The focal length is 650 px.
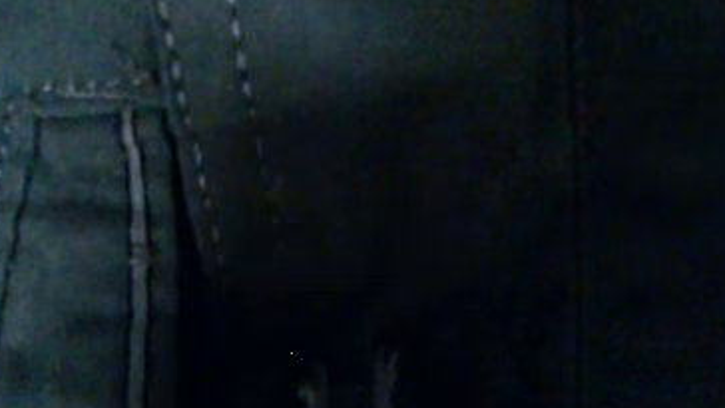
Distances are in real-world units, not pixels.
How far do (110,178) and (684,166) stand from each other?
7.3 centimetres

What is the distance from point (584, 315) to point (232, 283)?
0.152 ft

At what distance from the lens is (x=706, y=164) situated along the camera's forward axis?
0.08 m

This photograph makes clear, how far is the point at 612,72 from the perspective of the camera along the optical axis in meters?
0.08

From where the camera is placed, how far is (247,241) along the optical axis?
84 mm

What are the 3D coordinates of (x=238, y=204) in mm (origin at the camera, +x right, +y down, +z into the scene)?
(-16, 0, 82)

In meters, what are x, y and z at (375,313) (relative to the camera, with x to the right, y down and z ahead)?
(0.002, 0.015, 0.089)

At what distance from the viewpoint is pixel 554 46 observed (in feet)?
0.27

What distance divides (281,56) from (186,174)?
0.02m

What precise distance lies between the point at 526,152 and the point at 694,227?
0.94 inches

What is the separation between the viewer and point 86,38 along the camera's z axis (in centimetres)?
7.5

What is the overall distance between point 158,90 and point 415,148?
33mm

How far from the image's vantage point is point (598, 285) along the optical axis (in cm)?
8.6

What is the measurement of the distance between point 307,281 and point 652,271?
0.148ft

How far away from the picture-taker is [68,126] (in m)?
0.08

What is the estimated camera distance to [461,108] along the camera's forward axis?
8.2cm

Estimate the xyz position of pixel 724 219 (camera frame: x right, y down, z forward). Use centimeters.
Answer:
(4.7, 0.2, 8.5)

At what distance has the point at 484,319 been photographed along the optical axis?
0.290 feet
